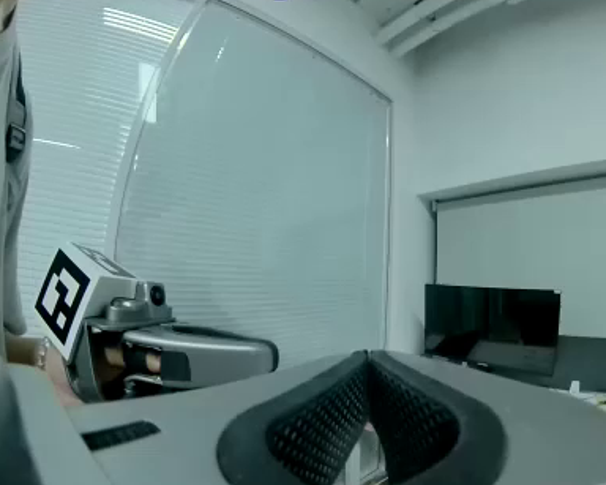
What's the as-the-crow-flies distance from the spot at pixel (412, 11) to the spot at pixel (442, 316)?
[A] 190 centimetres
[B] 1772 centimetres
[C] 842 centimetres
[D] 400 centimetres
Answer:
[A]
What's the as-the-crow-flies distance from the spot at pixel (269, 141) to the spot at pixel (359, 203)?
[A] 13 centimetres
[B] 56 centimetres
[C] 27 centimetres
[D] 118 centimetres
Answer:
[B]
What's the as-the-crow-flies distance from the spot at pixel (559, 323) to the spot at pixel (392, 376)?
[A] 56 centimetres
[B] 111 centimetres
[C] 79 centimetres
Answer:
[B]
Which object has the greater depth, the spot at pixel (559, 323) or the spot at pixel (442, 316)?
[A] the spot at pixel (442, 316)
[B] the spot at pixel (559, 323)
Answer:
[A]
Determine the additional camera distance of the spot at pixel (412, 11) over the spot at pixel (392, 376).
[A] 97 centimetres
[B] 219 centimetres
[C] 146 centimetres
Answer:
[A]
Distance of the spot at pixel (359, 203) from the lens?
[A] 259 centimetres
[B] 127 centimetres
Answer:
[B]
